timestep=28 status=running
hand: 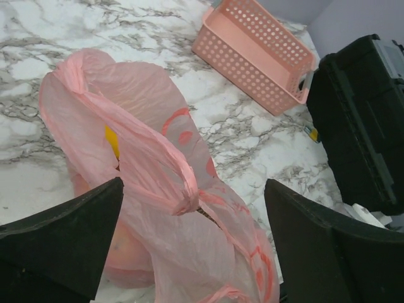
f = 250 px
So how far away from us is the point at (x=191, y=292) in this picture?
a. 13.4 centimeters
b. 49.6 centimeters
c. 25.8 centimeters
c. 25.8 centimeters
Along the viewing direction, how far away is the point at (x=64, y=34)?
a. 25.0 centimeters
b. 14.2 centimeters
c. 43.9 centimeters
c. 43.9 centimeters
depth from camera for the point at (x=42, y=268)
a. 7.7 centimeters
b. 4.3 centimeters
a. 7.7 centimeters
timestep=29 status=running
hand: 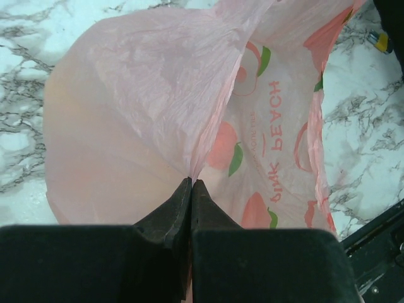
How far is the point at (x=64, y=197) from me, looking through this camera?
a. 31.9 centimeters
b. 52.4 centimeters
a. 31.9 centimeters
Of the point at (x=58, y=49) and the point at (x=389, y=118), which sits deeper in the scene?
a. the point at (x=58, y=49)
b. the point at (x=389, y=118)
b. the point at (x=389, y=118)
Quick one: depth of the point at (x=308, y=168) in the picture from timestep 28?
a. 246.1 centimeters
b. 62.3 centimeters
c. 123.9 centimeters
b. 62.3 centimeters
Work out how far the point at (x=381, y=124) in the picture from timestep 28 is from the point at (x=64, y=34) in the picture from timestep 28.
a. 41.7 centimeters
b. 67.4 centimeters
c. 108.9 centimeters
b. 67.4 centimeters
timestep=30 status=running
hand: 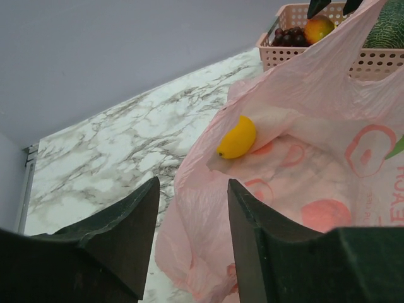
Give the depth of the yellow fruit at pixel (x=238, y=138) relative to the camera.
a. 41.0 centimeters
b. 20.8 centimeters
a. 41.0 centimeters
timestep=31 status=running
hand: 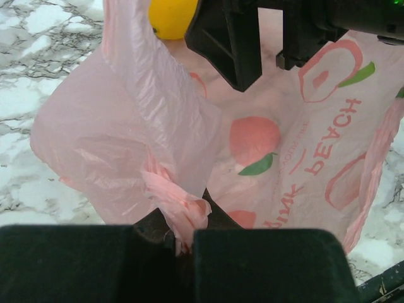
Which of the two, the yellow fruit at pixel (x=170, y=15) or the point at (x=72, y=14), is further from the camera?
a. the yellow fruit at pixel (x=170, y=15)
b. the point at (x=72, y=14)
b. the point at (x=72, y=14)
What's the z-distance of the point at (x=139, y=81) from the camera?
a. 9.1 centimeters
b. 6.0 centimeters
a. 9.1 centimeters
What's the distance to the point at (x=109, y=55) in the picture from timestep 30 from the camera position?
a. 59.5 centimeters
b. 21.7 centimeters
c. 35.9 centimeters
a. 59.5 centimeters
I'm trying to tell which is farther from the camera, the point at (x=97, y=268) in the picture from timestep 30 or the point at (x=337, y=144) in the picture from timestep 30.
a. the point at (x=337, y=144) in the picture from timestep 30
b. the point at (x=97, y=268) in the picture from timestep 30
a. the point at (x=337, y=144) in the picture from timestep 30
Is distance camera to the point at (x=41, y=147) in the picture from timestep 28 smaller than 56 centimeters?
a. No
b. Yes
b. Yes
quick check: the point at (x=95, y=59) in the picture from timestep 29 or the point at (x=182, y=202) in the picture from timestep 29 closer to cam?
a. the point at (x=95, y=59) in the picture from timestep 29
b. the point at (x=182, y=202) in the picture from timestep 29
b. the point at (x=182, y=202) in the picture from timestep 29
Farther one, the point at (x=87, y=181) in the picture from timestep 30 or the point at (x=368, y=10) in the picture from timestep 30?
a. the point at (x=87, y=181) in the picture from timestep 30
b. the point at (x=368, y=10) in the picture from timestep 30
a. the point at (x=87, y=181) in the picture from timestep 30
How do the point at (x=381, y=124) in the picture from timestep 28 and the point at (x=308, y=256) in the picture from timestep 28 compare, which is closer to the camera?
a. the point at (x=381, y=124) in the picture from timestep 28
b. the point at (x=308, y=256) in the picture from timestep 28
b. the point at (x=308, y=256) in the picture from timestep 28
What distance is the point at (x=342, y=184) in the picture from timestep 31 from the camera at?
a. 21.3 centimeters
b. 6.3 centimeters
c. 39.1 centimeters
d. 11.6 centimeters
a. 21.3 centimeters
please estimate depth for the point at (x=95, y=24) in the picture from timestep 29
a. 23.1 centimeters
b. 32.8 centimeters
b. 32.8 centimeters
